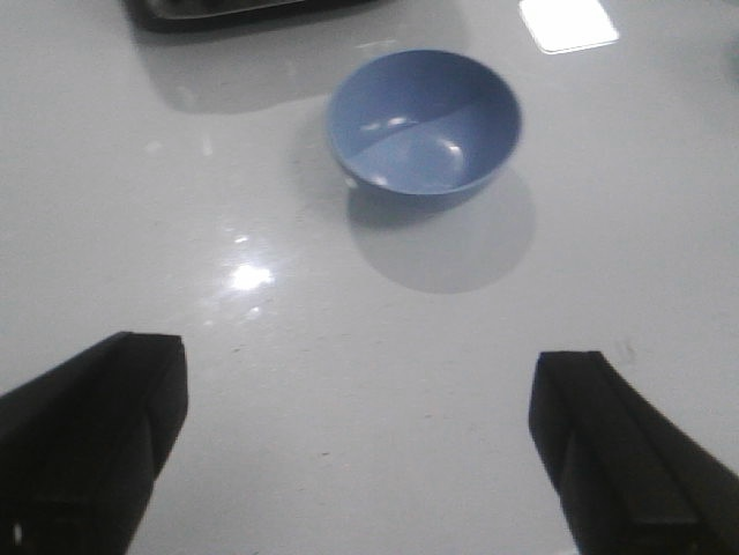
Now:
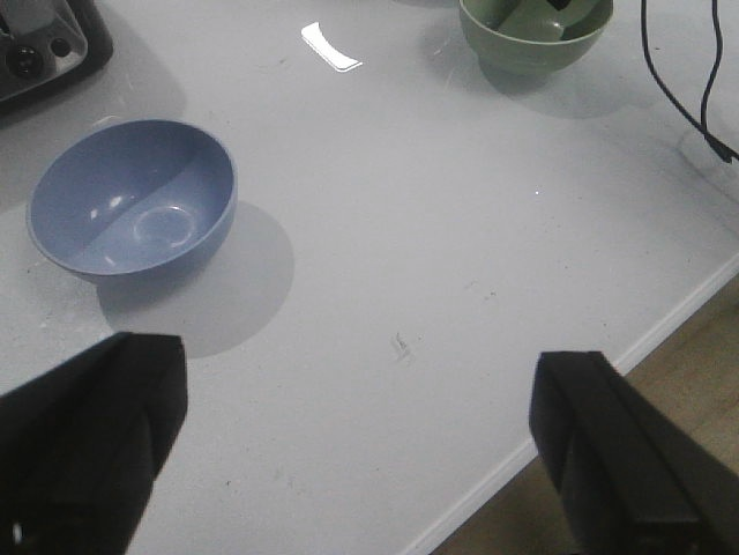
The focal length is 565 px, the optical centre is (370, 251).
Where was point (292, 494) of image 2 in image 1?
[493, 452]
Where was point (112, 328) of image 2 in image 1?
[354, 239]
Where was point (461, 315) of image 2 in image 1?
[707, 343]
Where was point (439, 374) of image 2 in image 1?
[669, 394]
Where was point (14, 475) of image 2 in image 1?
on the gripper
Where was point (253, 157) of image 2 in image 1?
hidden
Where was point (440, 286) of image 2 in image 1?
[690, 306]
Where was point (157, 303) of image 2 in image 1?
[399, 228]
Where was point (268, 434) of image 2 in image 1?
[480, 386]
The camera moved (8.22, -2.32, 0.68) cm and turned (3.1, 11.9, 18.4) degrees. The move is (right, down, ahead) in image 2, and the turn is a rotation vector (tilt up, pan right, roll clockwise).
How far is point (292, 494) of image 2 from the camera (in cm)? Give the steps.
Match in image 1: (493, 452)
Lens distortion: small
With the camera's turn undone = (493, 452) rotated by (-3.1, -11.9, -18.4) degrees = (437, 449)
Disparity in x = 437 - 292 = 145 px
Pixels from centre = 437 - 370 = 67 px
Depth = (focal length * move right - pixels from centre * move ahead) / disparity = (565 * 8.22 - 67 * 0.68) / 145 = (4644.3 - 45.56) / 145 = 4598.74 / 145 = 31.7 cm
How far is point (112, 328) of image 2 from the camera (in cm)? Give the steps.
Match in image 1: (354, 239)
Lens distortion: small
With the camera's turn undone = (354, 239) rotated by (-3.1, -11.9, -18.4) degrees = (238, 294)
Disparity in x = 238 - 112 = 126 px
Pixels from centre = 238 - 370 = -132 px
Depth = (focal length * move right - pixels from centre * move ahead) / disparity = (565 * 8.22 - (-132) * 0.68) / 126 = (4644.3 - (-89.76)) / 126 = 4734.06 / 126 = 37.6 cm
